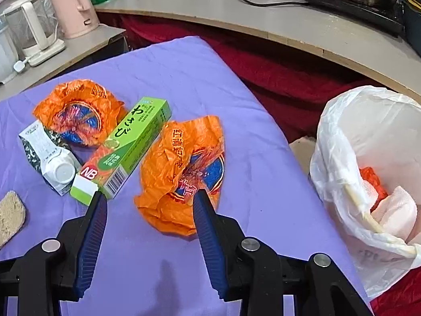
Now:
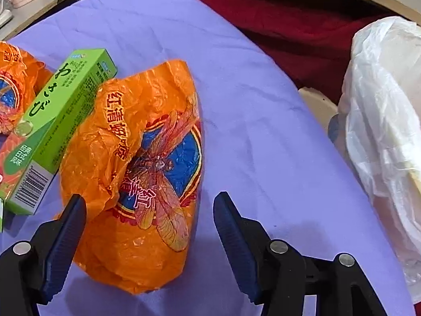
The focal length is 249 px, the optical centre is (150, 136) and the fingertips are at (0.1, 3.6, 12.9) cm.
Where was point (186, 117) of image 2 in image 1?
[216, 149]
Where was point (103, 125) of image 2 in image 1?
[169, 147]
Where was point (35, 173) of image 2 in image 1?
[119, 172]
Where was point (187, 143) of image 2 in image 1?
[216, 163]
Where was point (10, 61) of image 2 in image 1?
[96, 96]
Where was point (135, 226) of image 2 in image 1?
[184, 203]
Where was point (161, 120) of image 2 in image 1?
[201, 149]
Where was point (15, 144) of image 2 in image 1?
[105, 152]
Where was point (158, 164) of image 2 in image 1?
[198, 173]
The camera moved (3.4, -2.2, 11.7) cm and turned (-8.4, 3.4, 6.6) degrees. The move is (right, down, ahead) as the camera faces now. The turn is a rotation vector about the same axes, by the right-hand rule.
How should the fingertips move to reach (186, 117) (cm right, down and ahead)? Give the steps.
Match in image 1: (216, 149)
Lens distortion: too large to triangulate
Estimated depth ≈ 15.9 cm
Right of the camera = (x - centre x) * depth / focal length = (186 - 150) * 15.9 / 249 = 2.3 cm
Down from the camera = (y - centre y) * depth / focal length = (117 - 136) * 15.9 / 249 = -1.2 cm
Offset = (right, down, depth) - fingertips = (2.3, -1.2, 15.9) - (0.1, 3.6, 12.9) = (2.2, -4.8, 3.0) cm
Between the fingers? no
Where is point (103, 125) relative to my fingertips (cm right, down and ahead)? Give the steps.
Match in image 1: (169, 147)
Lens distortion: small
Corrected for the turn = (169, 147) rotated by (8.4, -3.4, -6.6) degrees = (153, 109)
Disparity in x = 153 - 103 = 50 px
Pixels from centre = 153 - 150 = 3 px
Depth = (focal length * move right - pixels from centre * move ahead) / disparity = (249 * 3.4 - 3 * 11.7) / 50 = (846.6 - 35.1) / 50 = 811.5 / 50 = 16.2 cm
Right of the camera = (x - centre x) * depth / focal length = (103 - 150) * 16.2 / 249 = -3.1 cm
Down from the camera = (y - centre y) * depth / focal length = (125 - 136) * 16.2 / 249 = -0.7 cm
Offset = (right, down, depth) - fingertips = (-3.1, -0.7, 16.2) - (0.1, 3.6, 12.9) = (-3.2, -4.3, 3.3) cm
Between the fingers? no
